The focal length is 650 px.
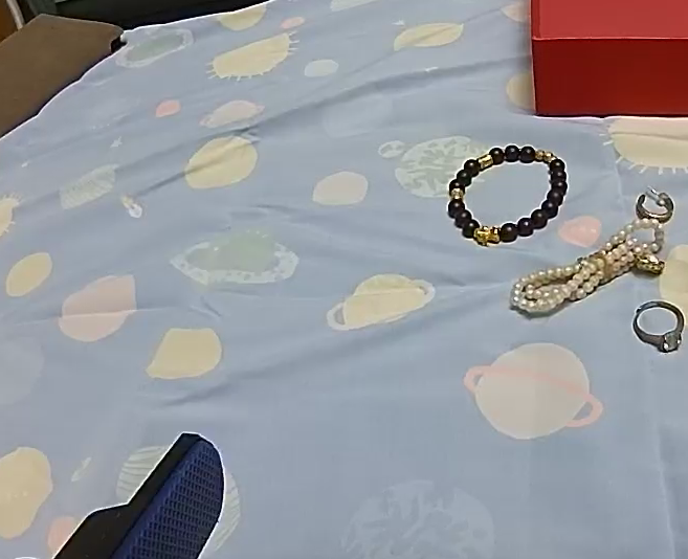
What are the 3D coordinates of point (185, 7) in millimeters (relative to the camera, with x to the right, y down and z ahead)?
(-312, -491, 1109)

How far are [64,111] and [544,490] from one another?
0.472m

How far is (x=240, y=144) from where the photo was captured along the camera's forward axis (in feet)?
1.284

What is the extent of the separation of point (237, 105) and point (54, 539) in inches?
11.77

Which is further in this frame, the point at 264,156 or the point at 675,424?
the point at 264,156

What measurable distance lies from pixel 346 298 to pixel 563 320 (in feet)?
0.306

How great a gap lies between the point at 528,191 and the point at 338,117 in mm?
136

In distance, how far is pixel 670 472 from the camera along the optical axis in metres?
0.188

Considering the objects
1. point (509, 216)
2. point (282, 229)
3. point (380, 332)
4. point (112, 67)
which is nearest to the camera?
point (380, 332)

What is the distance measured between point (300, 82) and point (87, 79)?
0.233 m

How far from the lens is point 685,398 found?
0.672 feet

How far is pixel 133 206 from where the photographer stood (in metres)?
0.375

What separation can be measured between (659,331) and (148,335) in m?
0.224

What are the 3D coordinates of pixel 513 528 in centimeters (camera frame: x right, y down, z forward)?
(5.2, 8.1, 19.3)

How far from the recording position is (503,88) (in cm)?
36.5

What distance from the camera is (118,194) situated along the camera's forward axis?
1.275ft

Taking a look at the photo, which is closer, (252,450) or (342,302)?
(252,450)

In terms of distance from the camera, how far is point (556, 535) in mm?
187

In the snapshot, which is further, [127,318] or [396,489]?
[127,318]

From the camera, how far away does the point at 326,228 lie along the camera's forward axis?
318mm

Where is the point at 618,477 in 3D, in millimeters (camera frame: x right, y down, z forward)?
(88, 67, 193)

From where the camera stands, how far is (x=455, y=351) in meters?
0.248

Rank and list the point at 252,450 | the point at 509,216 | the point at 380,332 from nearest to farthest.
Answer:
the point at 252,450 → the point at 380,332 → the point at 509,216
